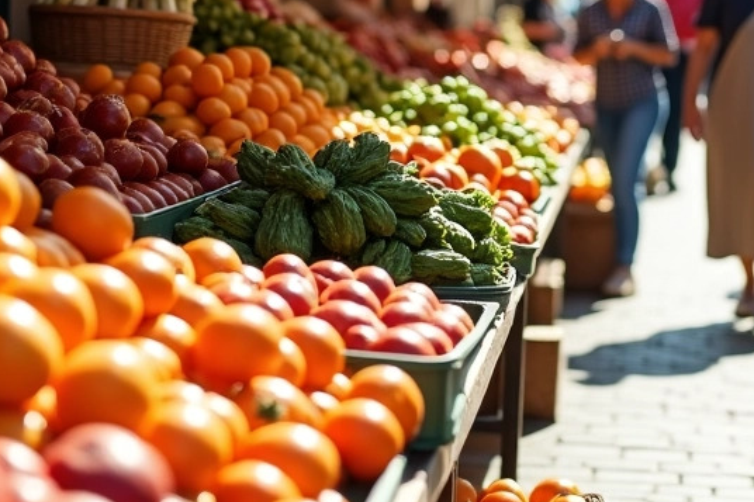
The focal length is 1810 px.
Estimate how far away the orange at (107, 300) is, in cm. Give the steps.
Endpoints: (98, 263), (126, 337)
Real size ≈ 12.3 cm
Apparent size = sqrt((126 - 98)^2 + (337 - 263)^2) = 79 px
Depth = focal length * real size / apparent size = 1810 * 12.3 / 79 = 281.8 cm
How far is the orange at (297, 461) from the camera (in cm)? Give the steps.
Endpoints: (249, 432), (339, 481)
Real size ≈ 14.7 cm
Apparent size = sqrt((339 - 249)^2 + (481 - 432)^2) = 102 px
Depth = focal length * real size / apparent size = 1810 * 14.7 / 102 = 260.9 cm
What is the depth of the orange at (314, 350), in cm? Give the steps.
Endpoints: (300, 316), (322, 389)
Real size ≈ 12.8 cm
Apparent size = sqrt((322 - 300)^2 + (389 - 316)^2) = 76 px
Depth = focal length * real size / apparent size = 1810 * 12.8 / 76 = 304.8 cm
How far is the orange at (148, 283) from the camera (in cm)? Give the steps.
Endpoints: (124, 249), (168, 310)
Real size ≈ 12.5 cm
Apparent size = sqrt((168 - 124)^2 + (310 - 249)^2) = 75 px
Depth = focal length * real size / apparent size = 1810 * 12.5 / 75 = 301.7 cm
